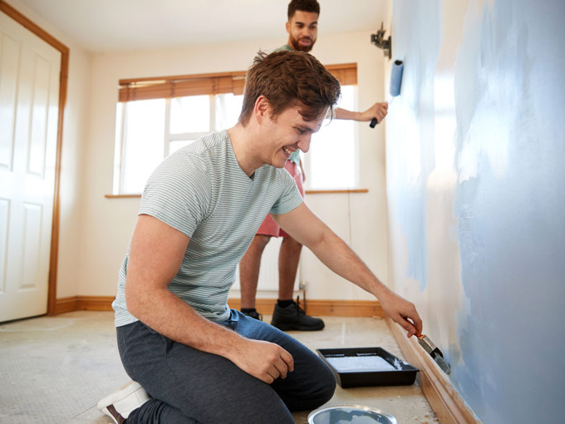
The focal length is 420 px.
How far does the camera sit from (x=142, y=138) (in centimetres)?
335

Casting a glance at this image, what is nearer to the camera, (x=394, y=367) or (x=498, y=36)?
(x=498, y=36)

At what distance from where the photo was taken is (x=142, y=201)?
844mm

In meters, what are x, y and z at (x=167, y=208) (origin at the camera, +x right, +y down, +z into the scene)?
(-0.22, -0.01, 0.80)

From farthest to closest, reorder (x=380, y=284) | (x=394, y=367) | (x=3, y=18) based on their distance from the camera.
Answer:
(x=3, y=18), (x=394, y=367), (x=380, y=284)

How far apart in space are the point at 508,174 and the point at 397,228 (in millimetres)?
1500

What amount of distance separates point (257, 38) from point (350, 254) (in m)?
2.49

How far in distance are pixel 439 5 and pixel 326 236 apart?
0.65 meters

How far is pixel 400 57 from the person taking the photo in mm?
1833

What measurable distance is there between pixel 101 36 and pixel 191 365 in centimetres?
305

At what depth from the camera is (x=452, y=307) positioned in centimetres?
93

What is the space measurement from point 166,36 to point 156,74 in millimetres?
318

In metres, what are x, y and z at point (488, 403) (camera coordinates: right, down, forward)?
(0.35, 0.33, 0.71)

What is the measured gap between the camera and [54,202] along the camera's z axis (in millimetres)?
2977

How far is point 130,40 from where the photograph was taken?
318cm

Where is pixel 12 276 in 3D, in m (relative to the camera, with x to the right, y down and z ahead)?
(-1.69, 0.40, 2.60)

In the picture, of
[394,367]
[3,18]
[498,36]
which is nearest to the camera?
[498,36]

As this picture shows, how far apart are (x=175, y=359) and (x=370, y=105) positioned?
2475mm

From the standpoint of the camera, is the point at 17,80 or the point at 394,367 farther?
the point at 17,80

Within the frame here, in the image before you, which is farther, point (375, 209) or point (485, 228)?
point (375, 209)

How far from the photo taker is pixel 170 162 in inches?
35.2

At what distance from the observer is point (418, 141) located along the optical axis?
1.38 metres

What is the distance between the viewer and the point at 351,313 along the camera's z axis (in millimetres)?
2774
